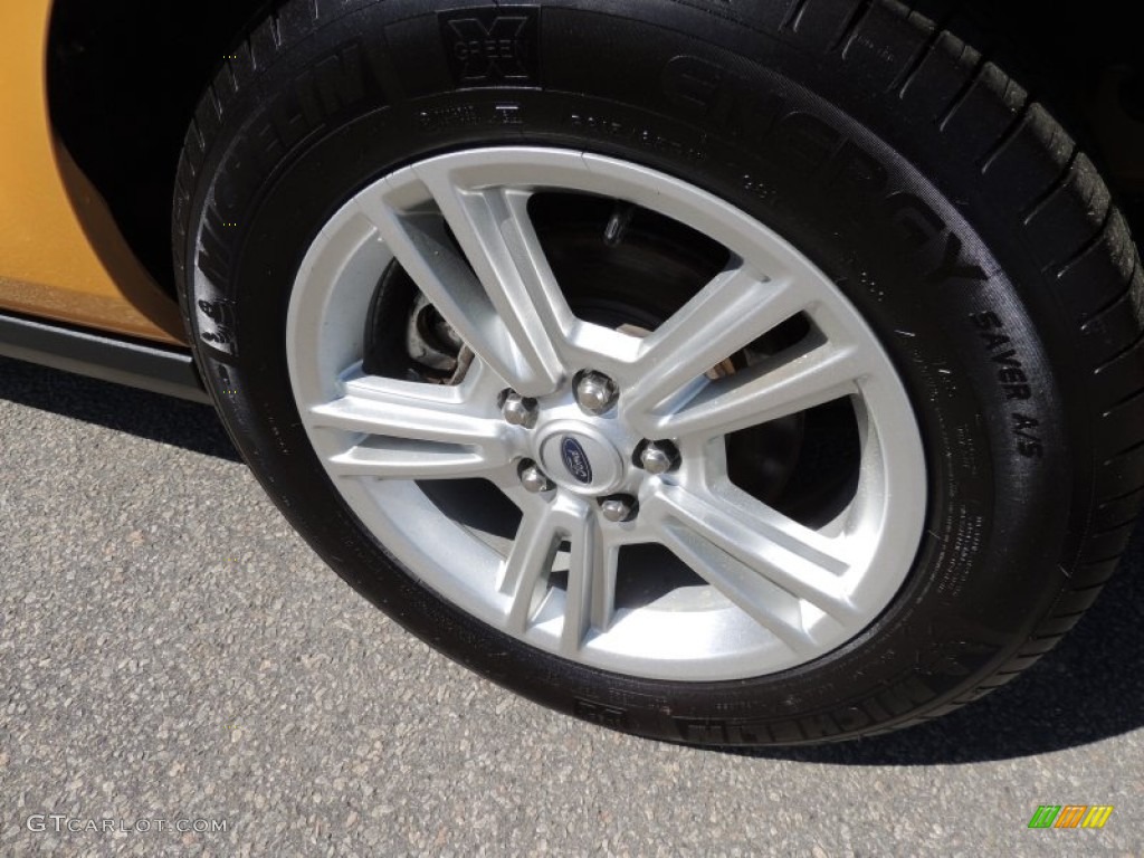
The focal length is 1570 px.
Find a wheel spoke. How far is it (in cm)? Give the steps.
Position in the image: (483, 275)
Opposite edges: (417, 174), (561, 378)
Span in pixels = √((561 − 417)² + (378 − 174)²) = 250 px
Actual span ≈ 16.1 cm
Distance from the camera = focal length × actual span ÷ span in pixels = 1570 × 16.1 ÷ 250 = 101.1 cm
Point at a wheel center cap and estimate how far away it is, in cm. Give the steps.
Position in the image: (580, 458)
Opposite edges: (543, 434), (619, 483)
Span in pixels = √((619 − 543)² + (483 − 434)²) = 90 px
Actual span ≈ 6.2 cm
Distance from the camera = focal length × actual span ÷ span in pixels = 1570 × 6.2 ÷ 90 = 108.2 cm
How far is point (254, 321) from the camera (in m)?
1.079
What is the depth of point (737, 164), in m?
0.908
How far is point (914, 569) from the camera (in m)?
1.010
